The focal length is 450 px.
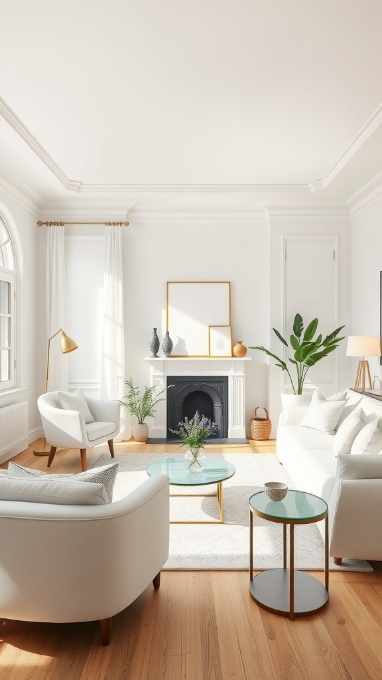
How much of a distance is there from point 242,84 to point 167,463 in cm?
299

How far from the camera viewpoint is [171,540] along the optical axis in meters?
3.09

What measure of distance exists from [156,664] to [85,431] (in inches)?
110

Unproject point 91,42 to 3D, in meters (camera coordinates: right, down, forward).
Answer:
(-0.62, -1.84, 2.79)

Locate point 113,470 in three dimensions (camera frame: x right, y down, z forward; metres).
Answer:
(-0.36, 0.61, 2.11)

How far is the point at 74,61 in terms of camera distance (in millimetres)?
2986

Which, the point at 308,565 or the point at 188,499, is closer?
the point at 308,565

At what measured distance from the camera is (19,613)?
193cm

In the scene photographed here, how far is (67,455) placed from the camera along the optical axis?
208 inches

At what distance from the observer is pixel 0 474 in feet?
7.05

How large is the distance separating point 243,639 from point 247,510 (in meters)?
1.52

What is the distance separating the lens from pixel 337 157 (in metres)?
4.62

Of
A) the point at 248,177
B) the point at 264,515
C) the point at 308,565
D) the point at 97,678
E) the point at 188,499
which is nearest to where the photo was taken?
the point at 97,678

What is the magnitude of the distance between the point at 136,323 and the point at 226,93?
3355 mm

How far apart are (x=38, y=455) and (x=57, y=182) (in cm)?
313

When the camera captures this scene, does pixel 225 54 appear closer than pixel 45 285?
Yes

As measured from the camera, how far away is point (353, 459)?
8.35 ft

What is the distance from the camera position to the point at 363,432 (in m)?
3.10

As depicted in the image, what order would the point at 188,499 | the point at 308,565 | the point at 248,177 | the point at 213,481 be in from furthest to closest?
1. the point at 248,177
2. the point at 188,499
3. the point at 213,481
4. the point at 308,565

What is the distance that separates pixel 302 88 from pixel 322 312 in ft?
10.4

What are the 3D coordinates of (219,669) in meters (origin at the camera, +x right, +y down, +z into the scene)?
(0.12, 1.36, 1.87)

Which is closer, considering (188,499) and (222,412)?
(188,499)

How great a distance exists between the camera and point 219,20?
261 centimetres
